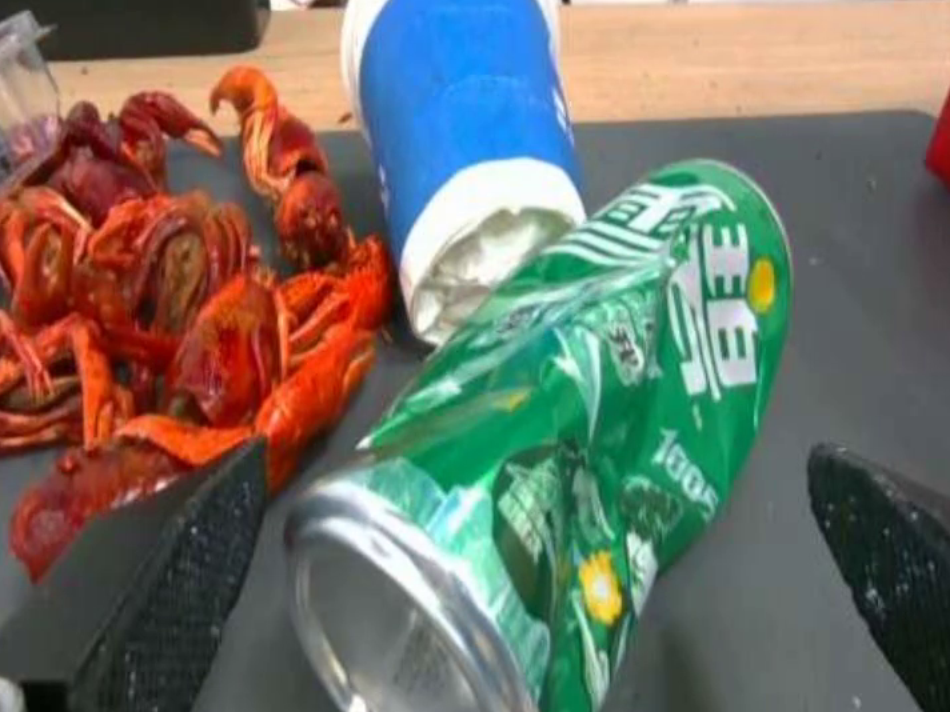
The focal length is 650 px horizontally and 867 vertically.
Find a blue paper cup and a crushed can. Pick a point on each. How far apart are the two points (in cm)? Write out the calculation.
Blue paper cup: pixel (464, 134), depth ≈ 20.6 cm
Crushed can: pixel (566, 480), depth ≈ 11.1 cm
Gap across the image ≈ 8.0 cm
Depth gap = 20.6 - 11.1 = 9.5 cm
Straight-line distance = √(gap across the image² + depth gap²) = √(8.0² + 9.5²) = 12.4 cm
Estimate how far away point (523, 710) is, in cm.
9.7
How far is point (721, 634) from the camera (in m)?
0.151
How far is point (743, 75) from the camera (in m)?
0.435
